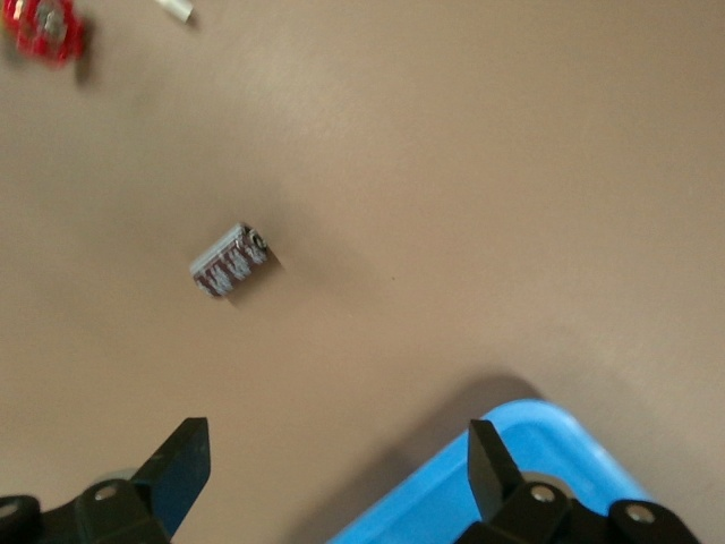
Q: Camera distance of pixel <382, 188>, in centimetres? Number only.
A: 29.6
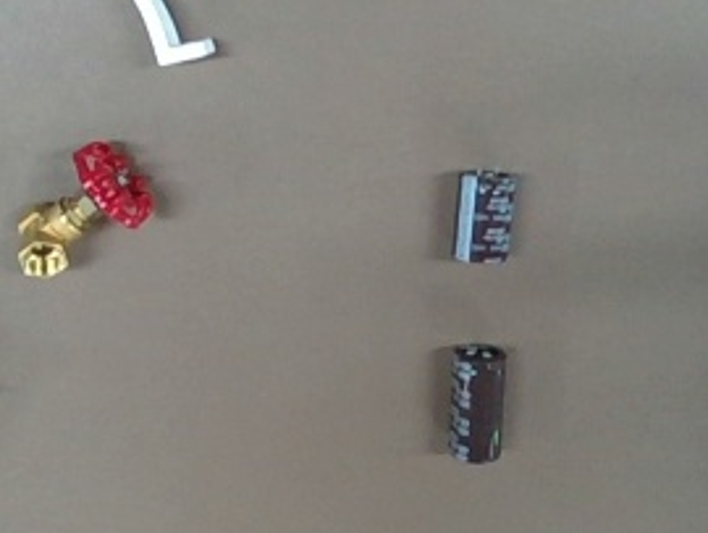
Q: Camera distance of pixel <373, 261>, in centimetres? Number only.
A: 57.4
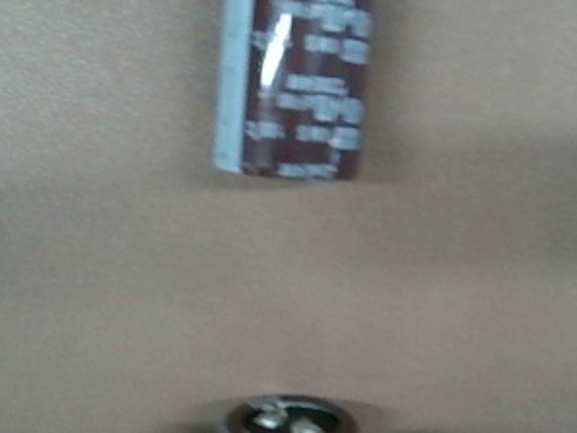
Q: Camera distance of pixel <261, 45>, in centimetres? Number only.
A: 13.9
